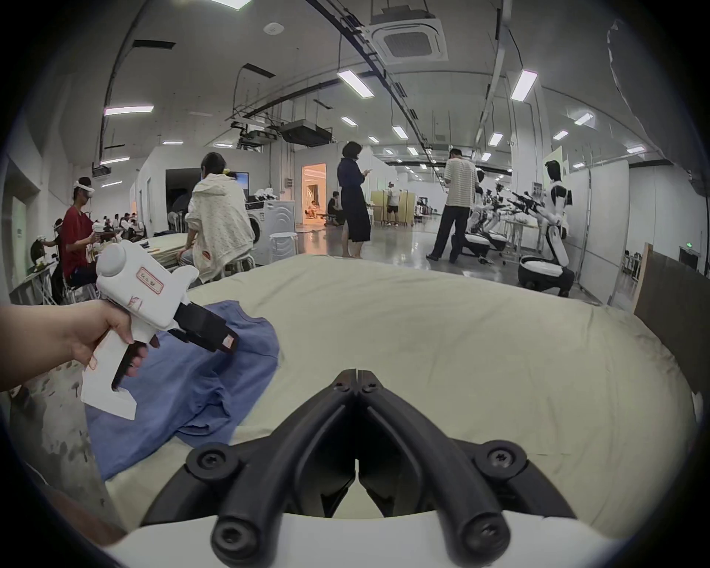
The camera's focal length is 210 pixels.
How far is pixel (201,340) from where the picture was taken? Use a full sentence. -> The camera sees pixel (201,340) at a depth of 24.9 centimeters.
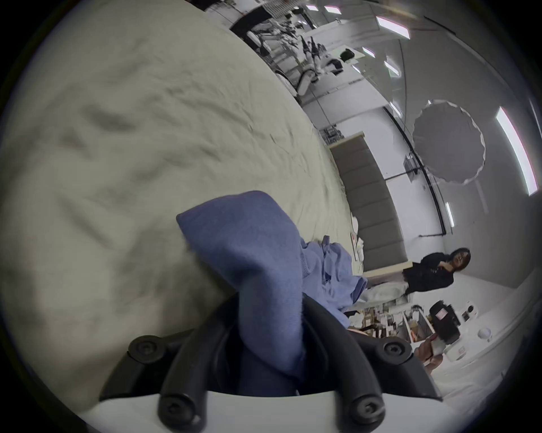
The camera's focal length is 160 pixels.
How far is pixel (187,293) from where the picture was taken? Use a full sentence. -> The camera sees pixel (187,293) at a depth of 9.3 centimeters.
